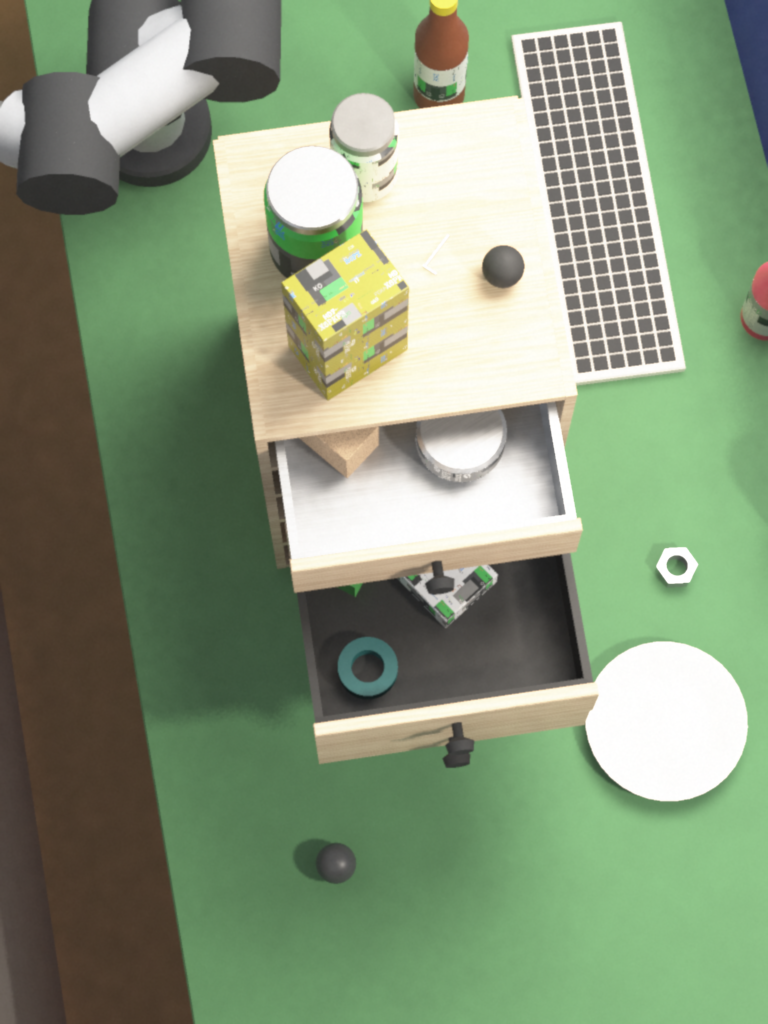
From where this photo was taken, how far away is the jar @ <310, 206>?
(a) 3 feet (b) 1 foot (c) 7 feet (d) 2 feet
c

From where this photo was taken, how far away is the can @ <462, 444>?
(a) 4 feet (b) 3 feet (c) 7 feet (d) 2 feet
c

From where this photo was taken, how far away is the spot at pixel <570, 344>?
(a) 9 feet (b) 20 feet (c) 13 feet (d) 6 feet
a

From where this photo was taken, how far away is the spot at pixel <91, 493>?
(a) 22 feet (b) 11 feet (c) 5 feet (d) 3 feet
b

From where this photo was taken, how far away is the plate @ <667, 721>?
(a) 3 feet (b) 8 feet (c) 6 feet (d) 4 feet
b

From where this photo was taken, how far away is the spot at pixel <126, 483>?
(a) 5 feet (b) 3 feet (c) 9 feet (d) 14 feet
c

